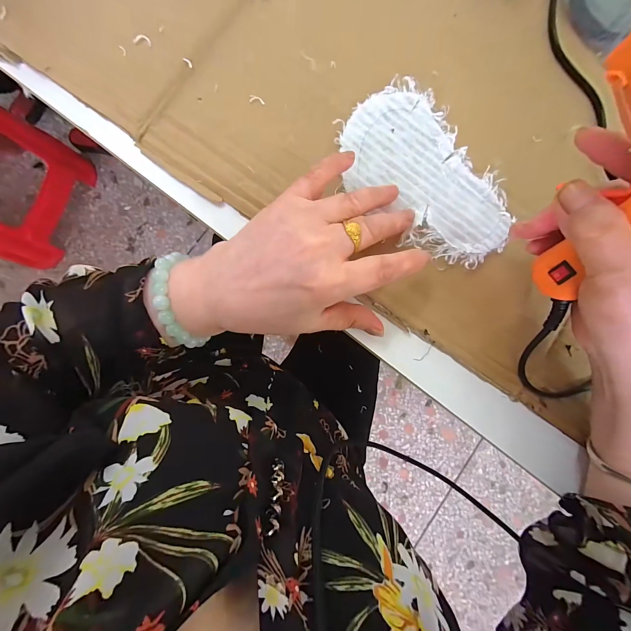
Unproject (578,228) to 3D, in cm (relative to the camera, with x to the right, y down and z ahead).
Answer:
(13.6, -4.5, 15.7)

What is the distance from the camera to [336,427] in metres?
0.332

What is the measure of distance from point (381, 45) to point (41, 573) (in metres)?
0.372

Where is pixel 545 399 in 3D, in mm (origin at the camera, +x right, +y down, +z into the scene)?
(178, 65, 236)

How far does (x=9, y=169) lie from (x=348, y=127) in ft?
4.570

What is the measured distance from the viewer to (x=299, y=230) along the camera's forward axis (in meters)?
0.176

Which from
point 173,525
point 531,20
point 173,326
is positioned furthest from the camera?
point 531,20

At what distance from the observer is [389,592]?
0.170 m

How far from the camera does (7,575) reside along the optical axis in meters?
0.112

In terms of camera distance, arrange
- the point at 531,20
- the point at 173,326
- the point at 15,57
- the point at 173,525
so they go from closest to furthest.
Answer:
the point at 173,525 < the point at 173,326 < the point at 15,57 < the point at 531,20

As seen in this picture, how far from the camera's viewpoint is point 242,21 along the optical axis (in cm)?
23.3

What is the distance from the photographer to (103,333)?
0.205 m

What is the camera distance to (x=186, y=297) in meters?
0.198

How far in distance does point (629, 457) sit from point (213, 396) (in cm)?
29.9

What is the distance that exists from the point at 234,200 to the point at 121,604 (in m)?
0.223

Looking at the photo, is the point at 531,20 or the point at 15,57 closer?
the point at 15,57

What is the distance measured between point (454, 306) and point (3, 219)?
4.892 feet

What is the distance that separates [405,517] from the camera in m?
1.008

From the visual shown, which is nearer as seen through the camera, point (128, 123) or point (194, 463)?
point (194, 463)

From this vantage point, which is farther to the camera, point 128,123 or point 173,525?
point 128,123

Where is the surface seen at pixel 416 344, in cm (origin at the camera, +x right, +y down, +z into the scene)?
(7.8, 2.3, 23.3)

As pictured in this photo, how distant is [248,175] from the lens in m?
0.226

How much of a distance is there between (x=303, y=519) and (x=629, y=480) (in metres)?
0.207
